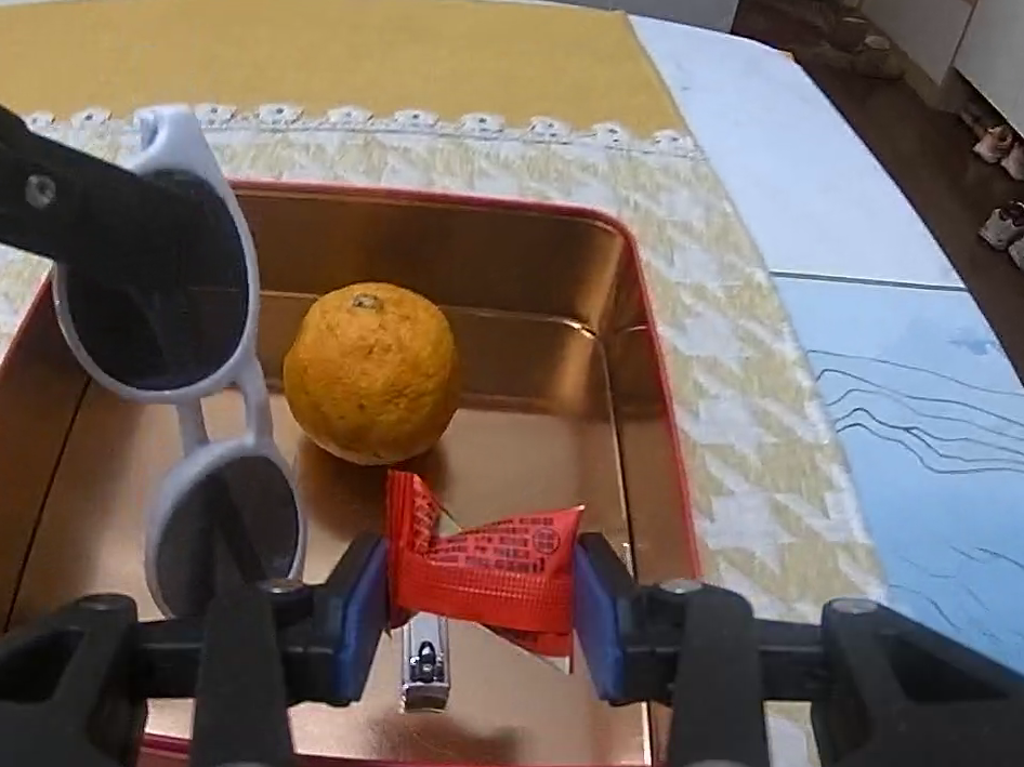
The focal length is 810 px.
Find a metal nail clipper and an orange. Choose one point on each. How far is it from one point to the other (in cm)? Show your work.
Metal nail clipper: at (423, 670), depth ≈ 19.8 cm
Orange: at (370, 371), depth ≈ 21.7 cm
Gap across the image ≈ 7.9 cm
Depth gap = 21.7 - 19.8 = 1.9 cm
Total distance = sqrt(gap across the image^2 + depth gap^2) = sqrt(7.9^2 + 1.9^2) = 8.1 cm
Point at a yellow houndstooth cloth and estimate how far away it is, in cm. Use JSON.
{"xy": [729, 318], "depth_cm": 33.1}
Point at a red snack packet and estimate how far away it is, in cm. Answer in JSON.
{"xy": [488, 567], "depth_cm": 13.9}
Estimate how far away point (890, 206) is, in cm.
42.0
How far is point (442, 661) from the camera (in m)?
0.202
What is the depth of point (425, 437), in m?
0.230
